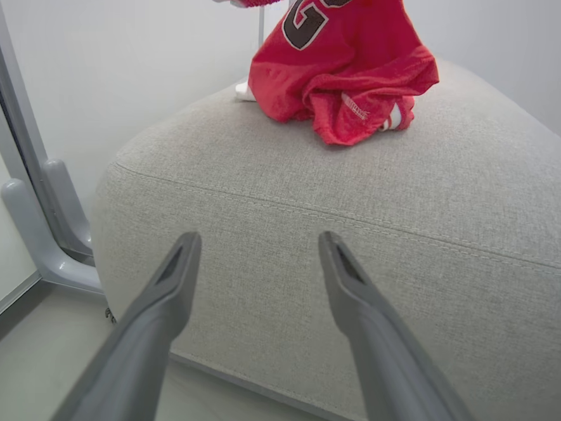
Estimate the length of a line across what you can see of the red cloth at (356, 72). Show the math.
Real span ≈ 18.8 cm
Edge pixels: (250, 72), (437, 72)
Span in the image = 437 − 250 = 187 px
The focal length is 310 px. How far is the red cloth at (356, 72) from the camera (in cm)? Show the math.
Distance from the camera = focal length × real span ÷ span in the image = 310 × 18.8 ÷ 187 = 31.2 cm
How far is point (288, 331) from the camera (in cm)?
27.3
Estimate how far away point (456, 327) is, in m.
0.218
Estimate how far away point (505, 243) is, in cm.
21.2
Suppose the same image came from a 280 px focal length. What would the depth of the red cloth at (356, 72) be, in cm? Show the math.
Distance from the camera = focal length × real span ÷ span in the image = 280 × 18.8 ÷ 187 = 28.1 cm
